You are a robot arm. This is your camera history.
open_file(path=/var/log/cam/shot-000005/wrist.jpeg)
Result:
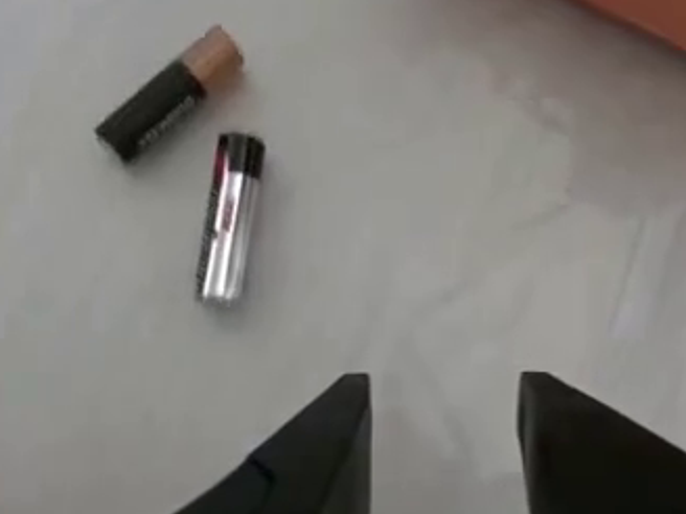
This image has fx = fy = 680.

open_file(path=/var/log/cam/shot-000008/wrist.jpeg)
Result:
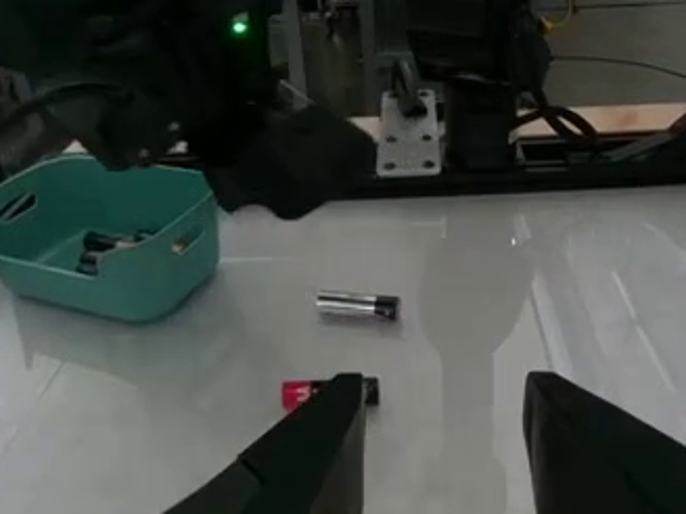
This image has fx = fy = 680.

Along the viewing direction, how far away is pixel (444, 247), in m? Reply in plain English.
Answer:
Pixel (444, 247) lies at roughly 0.457 metres from the camera.
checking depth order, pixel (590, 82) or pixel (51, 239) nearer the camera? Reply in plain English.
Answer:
Of pixel (590, 82) and pixel (51, 239), the camera is closer to pixel (51, 239).
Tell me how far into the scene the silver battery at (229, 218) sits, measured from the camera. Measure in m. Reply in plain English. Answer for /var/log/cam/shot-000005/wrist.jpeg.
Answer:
From the lens, the silver battery at (229, 218) is about 0.186 metres away.
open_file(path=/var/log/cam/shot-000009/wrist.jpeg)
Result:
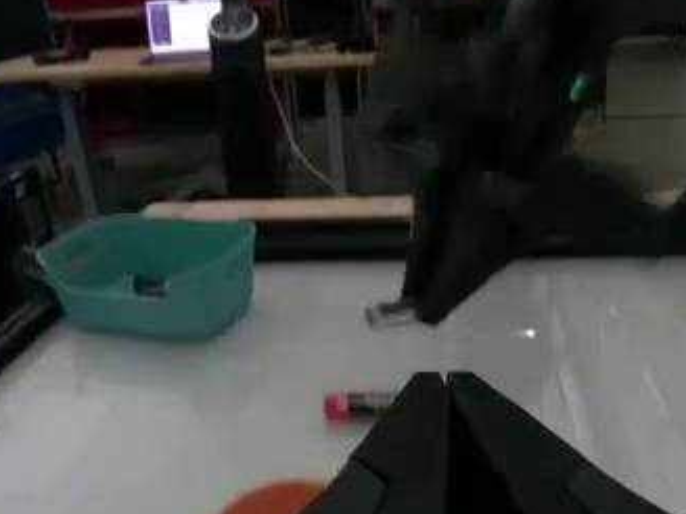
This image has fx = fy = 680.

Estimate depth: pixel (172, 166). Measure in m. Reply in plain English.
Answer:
Relative to the camera, pixel (172, 166) sits at a depth of 3.611 metres.
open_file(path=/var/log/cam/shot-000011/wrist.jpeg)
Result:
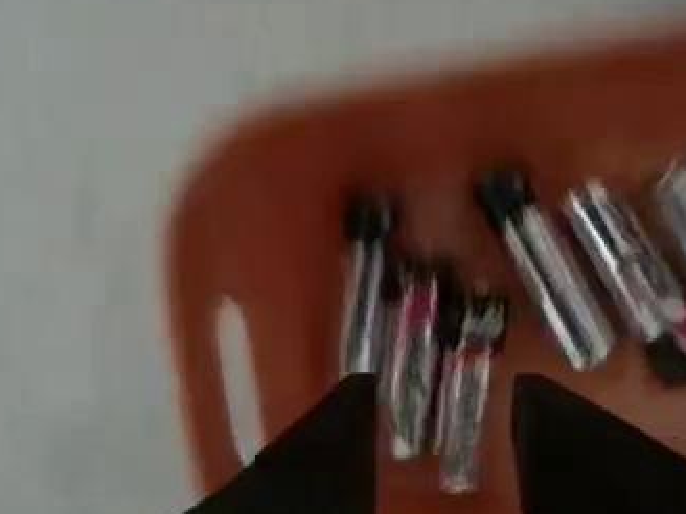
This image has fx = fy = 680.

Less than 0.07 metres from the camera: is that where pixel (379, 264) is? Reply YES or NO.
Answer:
NO
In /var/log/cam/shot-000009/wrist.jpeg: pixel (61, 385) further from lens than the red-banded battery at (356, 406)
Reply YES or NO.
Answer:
YES
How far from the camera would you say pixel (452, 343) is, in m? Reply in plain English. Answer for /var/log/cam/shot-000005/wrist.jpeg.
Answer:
Pixel (452, 343) is at a depth of 0.186 metres.
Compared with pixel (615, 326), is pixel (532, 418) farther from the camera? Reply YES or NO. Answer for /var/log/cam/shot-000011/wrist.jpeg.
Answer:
NO
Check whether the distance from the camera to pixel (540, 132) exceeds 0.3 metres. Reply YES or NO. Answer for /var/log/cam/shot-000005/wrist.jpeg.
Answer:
NO
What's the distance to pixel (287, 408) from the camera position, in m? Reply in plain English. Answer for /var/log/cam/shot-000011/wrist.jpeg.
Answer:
The distance between the lens and pixel (287, 408) is 0.153 metres.
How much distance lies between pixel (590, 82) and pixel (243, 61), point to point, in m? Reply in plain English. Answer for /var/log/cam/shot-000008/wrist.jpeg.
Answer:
The direct distance between pixel (590, 82) and pixel (243, 61) works out to 2.939 metres.
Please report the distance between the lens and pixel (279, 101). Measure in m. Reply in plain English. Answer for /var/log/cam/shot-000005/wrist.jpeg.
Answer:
The camera sees pixel (279, 101) at a depth of 0.208 metres.
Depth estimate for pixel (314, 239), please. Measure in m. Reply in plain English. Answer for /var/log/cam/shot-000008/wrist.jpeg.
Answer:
The z-distance from the camera to pixel (314, 239) is 0.485 metres.
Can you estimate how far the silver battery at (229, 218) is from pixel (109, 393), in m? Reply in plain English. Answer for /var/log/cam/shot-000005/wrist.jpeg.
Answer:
The segment joining pixel (109, 393) and the silver battery at (229, 218) has a length of 0.057 metres.
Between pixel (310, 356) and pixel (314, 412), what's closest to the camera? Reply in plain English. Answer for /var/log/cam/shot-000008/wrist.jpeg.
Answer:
Looking at pixel (310, 356) and pixel (314, 412), the camera sits closer to pixel (314, 412).
